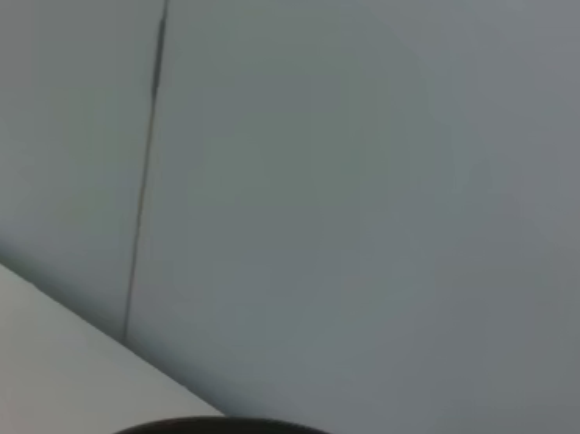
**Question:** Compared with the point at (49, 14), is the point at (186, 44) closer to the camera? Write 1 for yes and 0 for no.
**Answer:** 1

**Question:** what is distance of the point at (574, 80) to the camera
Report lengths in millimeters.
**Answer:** 384 millimetres

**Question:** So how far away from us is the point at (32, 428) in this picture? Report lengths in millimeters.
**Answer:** 483 millimetres

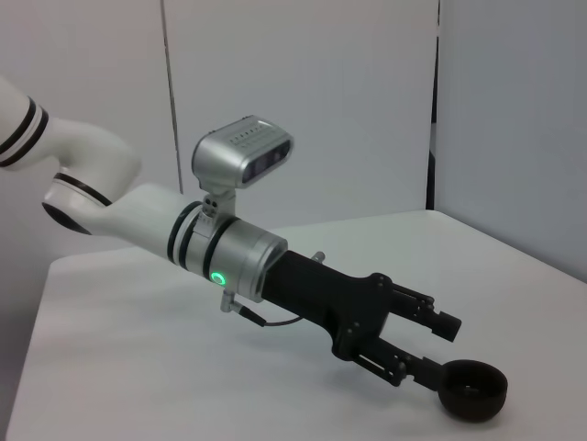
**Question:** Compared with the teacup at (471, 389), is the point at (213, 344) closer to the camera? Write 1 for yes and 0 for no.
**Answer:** 0

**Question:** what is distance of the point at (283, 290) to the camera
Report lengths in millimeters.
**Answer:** 434 millimetres

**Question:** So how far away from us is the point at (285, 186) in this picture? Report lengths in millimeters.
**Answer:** 853 millimetres

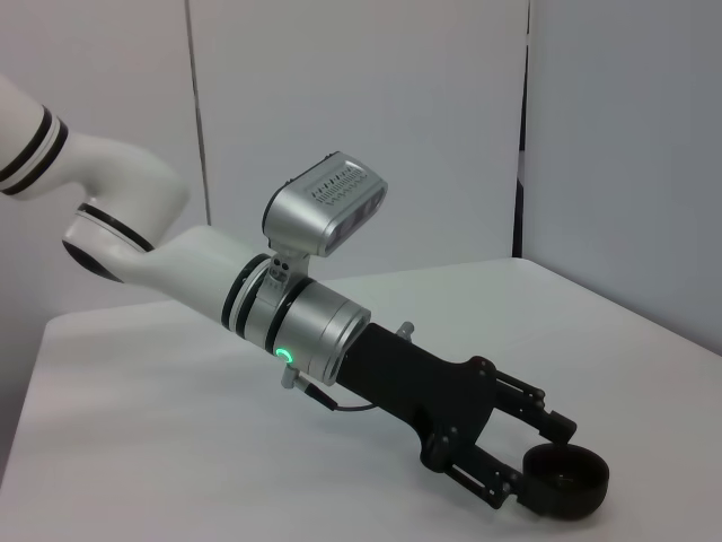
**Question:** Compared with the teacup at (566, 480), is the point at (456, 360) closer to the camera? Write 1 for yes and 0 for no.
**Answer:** 0

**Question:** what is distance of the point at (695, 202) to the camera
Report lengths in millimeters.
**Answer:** 654 millimetres

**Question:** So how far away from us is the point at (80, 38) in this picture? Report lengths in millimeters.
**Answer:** 681 millimetres

